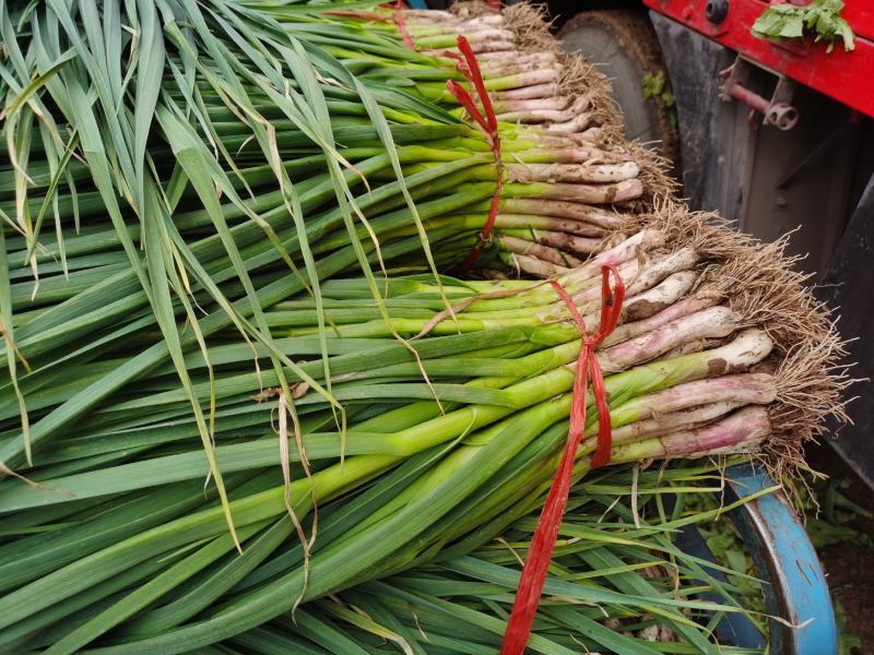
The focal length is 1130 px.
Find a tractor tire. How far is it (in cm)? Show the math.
Position in the image: (626, 71)
Endpoints: (593, 10), (678, 171)
Size in the image = √((678 − 593)² + (171 − 10)²) = 182 px
Real size ≈ 24.0 cm
Distance from the camera = focal length × real size / size in the image = 1130 × 24.0 / 182 = 149.0 cm
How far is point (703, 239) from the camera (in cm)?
105.6
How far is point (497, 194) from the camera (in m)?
1.155
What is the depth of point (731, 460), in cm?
101.9
